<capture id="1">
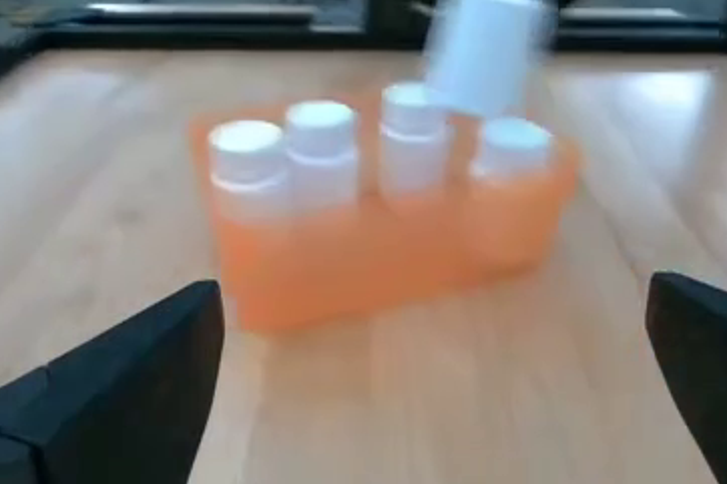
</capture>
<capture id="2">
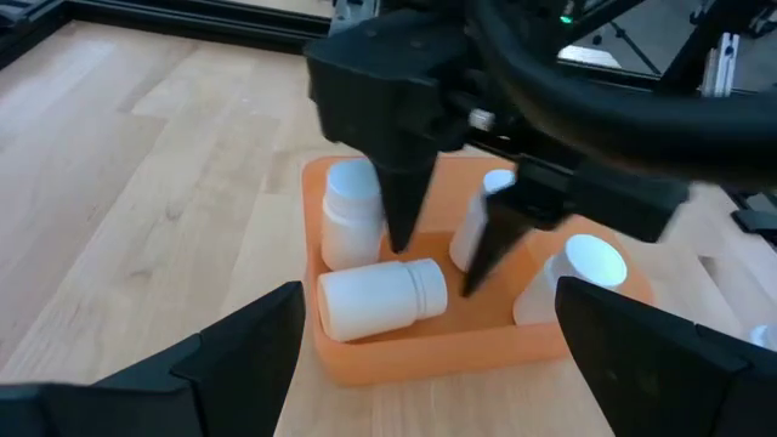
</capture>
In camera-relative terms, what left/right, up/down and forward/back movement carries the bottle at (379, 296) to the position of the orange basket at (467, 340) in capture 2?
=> 4.7 centimetres to the right, 2.1 centimetres down, 1.0 centimetres back
